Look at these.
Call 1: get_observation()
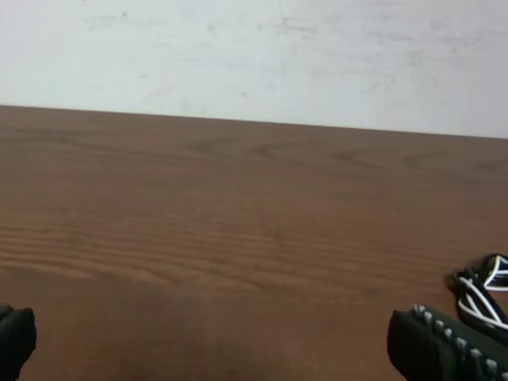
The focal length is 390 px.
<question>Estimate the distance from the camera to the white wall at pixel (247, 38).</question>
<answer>54.0 cm.</answer>
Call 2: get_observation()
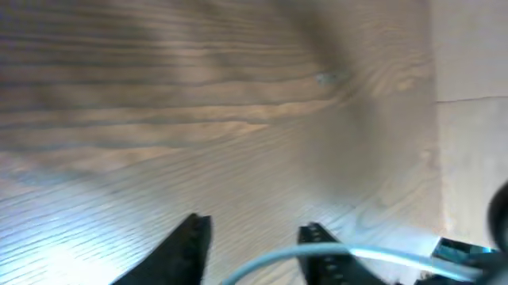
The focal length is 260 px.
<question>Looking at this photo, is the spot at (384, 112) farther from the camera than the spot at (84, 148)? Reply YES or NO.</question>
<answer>YES.</answer>
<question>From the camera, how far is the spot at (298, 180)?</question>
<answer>31.8 cm.</answer>
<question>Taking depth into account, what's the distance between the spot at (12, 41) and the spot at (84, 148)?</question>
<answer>7.2 cm.</answer>
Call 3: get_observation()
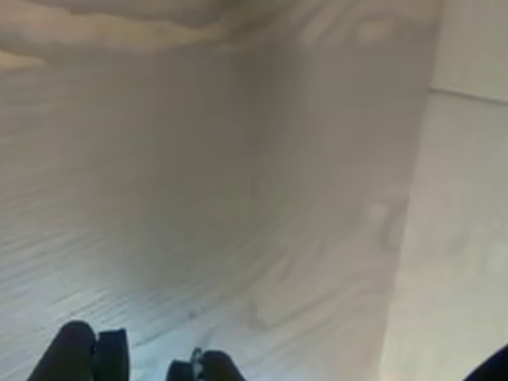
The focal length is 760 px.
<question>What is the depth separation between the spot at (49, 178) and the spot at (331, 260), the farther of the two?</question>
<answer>38.3 cm.</answer>
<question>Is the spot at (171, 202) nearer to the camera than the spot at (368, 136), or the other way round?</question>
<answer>The spot at (171, 202).</answer>
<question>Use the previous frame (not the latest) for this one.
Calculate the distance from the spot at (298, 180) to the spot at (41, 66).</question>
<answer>26.2 cm.</answer>
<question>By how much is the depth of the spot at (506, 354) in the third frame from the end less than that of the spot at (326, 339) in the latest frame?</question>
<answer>66.6 cm.</answer>
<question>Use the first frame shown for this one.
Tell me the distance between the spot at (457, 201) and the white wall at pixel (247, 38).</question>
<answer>34.1 cm.</answer>
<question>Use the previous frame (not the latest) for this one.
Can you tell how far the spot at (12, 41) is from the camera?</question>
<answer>14.8 cm.</answer>
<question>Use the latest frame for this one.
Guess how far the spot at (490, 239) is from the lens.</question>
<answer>87.8 cm.</answer>
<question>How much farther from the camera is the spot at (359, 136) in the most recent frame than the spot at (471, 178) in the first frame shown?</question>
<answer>15.9 cm.</answer>
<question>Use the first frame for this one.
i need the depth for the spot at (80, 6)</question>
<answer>50.4 cm.</answer>
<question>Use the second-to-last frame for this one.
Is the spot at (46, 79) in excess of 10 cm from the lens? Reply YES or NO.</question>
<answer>YES.</answer>
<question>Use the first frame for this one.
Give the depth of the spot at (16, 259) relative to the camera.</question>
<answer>30.8 cm.</answer>
